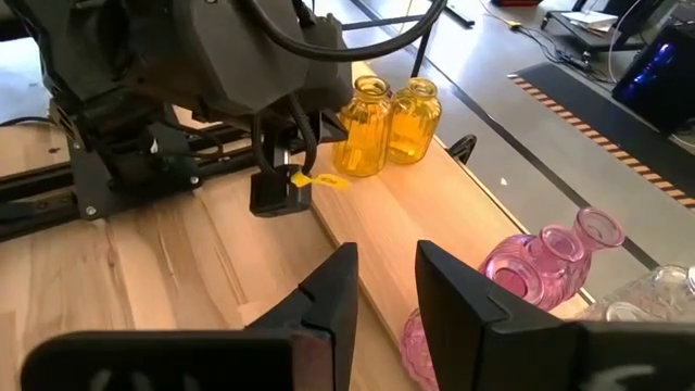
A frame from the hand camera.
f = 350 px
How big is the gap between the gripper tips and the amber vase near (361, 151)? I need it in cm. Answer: 29.8cm
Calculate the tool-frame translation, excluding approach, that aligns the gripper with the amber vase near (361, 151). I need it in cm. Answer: 0.4cm left, 3.8cm down
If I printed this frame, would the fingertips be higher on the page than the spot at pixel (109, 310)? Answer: yes
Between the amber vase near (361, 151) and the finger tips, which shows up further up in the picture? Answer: the amber vase near (361, 151)
